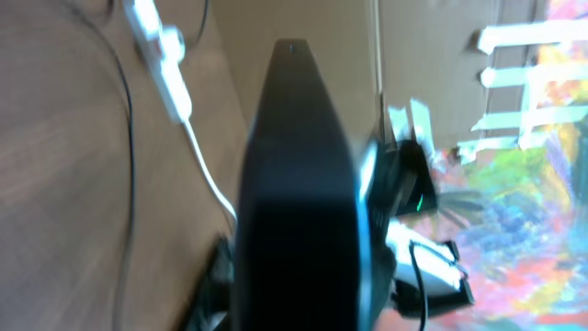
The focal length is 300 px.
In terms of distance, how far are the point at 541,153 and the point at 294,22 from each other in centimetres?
89.6

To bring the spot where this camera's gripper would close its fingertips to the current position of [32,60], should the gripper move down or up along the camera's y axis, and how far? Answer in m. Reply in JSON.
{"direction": "up", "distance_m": 0.148}

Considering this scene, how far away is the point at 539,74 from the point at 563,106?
13.5 centimetres

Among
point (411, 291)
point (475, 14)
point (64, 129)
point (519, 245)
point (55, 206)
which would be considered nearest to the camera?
point (55, 206)

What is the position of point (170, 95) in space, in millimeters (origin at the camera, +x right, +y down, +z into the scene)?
(-221, -127, 530)

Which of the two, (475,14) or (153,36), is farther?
(475,14)

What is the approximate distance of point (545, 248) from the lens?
1.13 m

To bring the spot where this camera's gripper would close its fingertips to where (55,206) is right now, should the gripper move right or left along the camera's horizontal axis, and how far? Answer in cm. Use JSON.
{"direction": "left", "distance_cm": 26.0}

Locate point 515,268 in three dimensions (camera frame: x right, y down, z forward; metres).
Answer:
(0.886, 0.406, 1.182)

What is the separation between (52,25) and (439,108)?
93.3 centimetres

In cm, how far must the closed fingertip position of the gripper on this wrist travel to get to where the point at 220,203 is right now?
65.0

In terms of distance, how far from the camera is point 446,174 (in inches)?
40.22

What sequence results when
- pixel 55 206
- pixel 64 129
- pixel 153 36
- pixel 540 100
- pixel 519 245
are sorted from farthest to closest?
pixel 519 245
pixel 540 100
pixel 153 36
pixel 64 129
pixel 55 206

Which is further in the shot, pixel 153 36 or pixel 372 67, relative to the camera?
pixel 372 67

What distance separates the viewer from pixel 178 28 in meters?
0.63

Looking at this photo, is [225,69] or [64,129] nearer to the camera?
[64,129]

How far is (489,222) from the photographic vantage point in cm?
110.4

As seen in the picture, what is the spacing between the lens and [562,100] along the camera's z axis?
889 mm

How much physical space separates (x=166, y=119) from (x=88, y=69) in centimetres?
16.7

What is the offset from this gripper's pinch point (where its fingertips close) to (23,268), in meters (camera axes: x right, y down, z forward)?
(-0.260, 0.065, 0.190)

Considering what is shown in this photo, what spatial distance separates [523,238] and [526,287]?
0.26 m

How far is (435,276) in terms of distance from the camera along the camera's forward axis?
38.7 centimetres

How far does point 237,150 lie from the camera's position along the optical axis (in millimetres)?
869

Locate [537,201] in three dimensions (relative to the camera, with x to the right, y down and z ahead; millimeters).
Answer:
(860, 125, 1048)

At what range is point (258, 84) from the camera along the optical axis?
0.90m

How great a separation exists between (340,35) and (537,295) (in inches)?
52.03

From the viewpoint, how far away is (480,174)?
102.0 cm
